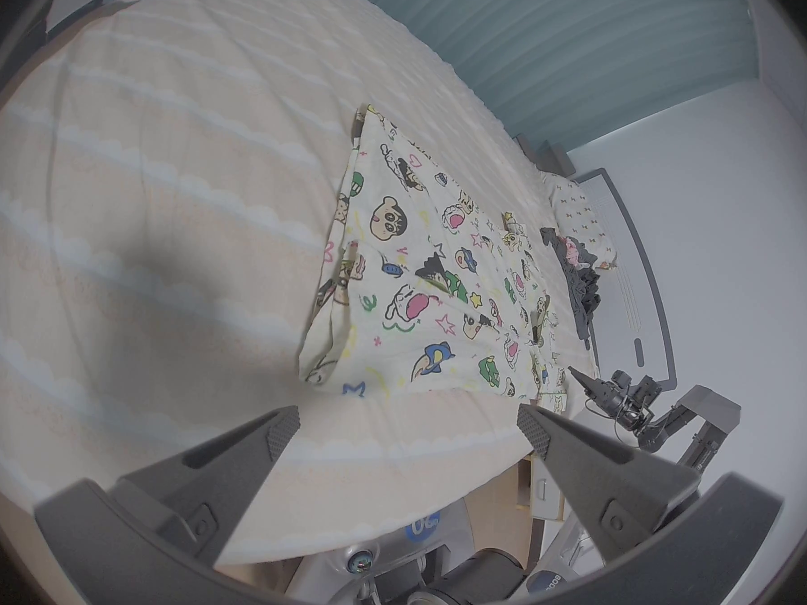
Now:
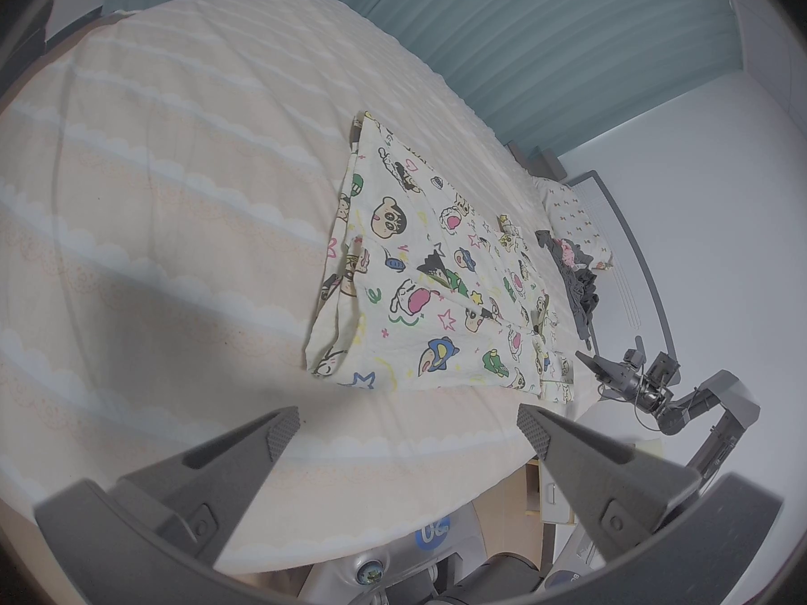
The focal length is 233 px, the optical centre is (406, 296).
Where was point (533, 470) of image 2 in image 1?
[525, 466]
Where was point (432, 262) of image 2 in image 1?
[432, 265]
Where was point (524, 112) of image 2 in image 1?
[534, 105]
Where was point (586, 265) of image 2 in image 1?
[590, 265]
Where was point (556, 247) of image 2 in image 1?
[560, 245]
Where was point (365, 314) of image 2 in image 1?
[355, 325]
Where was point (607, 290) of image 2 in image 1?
[609, 291]
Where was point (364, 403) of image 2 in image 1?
[357, 408]
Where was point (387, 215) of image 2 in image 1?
[387, 216]
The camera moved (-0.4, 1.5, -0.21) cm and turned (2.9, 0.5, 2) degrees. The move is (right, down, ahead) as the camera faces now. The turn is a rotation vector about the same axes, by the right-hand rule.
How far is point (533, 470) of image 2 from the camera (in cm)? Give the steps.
Match in image 1: (525, 466)
Lens distortion: too large to triangulate
Estimated depth ≈ 105.4 cm
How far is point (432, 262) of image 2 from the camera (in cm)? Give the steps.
Match in image 1: (432, 265)
Lens distortion: small
Without the rotation = (432, 265) rotated by (-2.9, -0.5, -2) degrees = (429, 276)
Parallax in y = 276 - 262 = 14 px
Pixels from centre = 276 - 296 = -20 px
Depth = (focal length × move down - pixels from centre × move ahead) / parallax = (233 × 1.5 - (-20) × (-0.21)) / 14 = (349.5 - 4.2) / 14 = 345.3 / 14 = 24.7 cm
